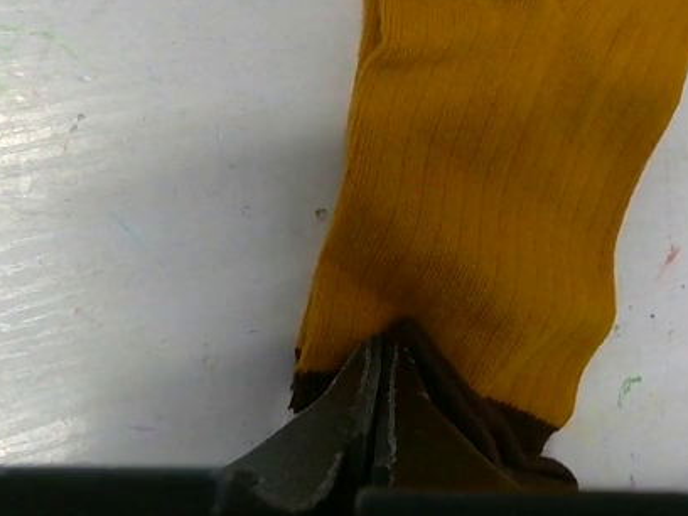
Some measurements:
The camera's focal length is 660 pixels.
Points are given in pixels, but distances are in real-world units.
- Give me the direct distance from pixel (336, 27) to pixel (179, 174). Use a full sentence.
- The estimated distance from pixel (179, 174) to pixel (336, 27) is 4.7 centimeters.
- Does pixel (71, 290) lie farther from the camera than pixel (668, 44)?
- no
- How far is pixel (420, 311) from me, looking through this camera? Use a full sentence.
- The depth of pixel (420, 311) is 15.4 centimeters.
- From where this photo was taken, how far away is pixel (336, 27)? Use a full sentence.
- Pixel (336, 27) lies at roughly 14.8 centimeters from the camera.
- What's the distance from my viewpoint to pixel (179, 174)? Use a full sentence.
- The estimated depth of pixel (179, 174) from the camera is 14.2 centimeters.
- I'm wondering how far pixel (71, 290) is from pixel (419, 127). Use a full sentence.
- Measured in 3D, the distance from pixel (419, 127) to pixel (71, 290) is 8.2 centimeters.
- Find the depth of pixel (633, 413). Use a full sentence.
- Looking through the camera, pixel (633, 413) is about 18.2 centimeters away.
